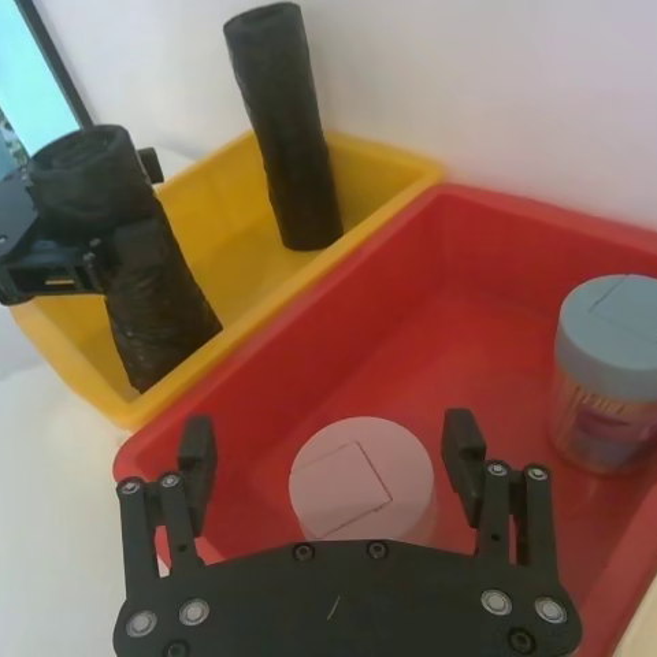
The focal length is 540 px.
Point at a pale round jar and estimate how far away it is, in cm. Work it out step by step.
Pixel: (360, 479)
Opposite edges: (289, 477), (434, 480)
Size in the image = sqrt((434 - 289)^2 + (480 - 477)^2) = 145 px
Physical size: about 4.9 cm
Distance = focal length * physical size / size in the image = 540 * 4.9 / 145 = 18.2 cm
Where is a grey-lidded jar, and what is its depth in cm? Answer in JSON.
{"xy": [623, 356], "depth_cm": 18.9}
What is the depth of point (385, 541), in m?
0.116
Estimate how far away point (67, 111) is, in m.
0.740
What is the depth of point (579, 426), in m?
0.224
